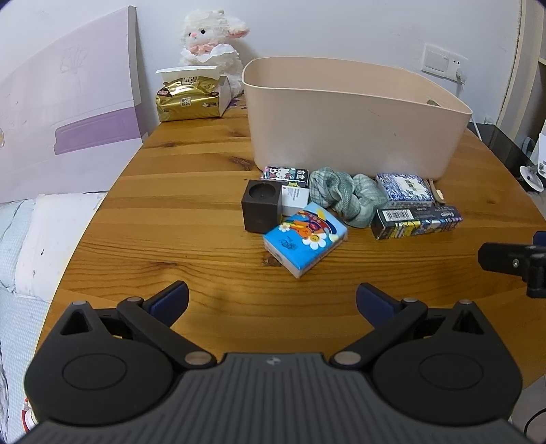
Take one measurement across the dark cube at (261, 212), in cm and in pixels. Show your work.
True size ≈ 5.3 cm
Opposite edges: (258, 233), (266, 179)
Apparent size = √((266 - 258)² + (233 - 179)²) = 55 px
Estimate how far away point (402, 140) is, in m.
0.251
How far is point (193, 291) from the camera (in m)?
0.211
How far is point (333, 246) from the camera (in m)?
0.227
